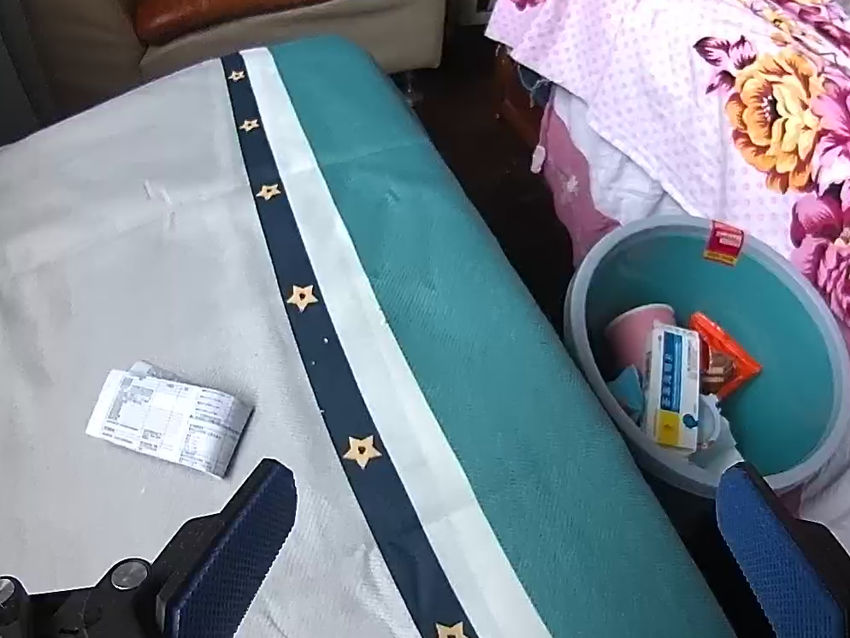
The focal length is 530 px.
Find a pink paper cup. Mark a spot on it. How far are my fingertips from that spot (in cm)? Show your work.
Where the fingertips would meet: pixel (502, 460), depth ≈ 13.1 cm
Pink paper cup: pixel (628, 333), depth ≈ 45.8 cm
Ahead = object depth - fingertip depth = 45.8 - 13.1 = 32.7 cm
Right of the fingertips ≈ 11.2 cm
Down from the fingertips ≈ -2.7 cm
Total distance = sqrt(ahead^2 + right^2 + down^2) = sqrt(32.7^2 + 11.2^2 + (-2.7)^2) = 34.7 cm
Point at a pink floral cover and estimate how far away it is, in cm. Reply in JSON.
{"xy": [795, 93], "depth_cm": 36.5}
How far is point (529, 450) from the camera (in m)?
0.231
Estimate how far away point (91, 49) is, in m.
0.628
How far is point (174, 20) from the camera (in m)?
0.697
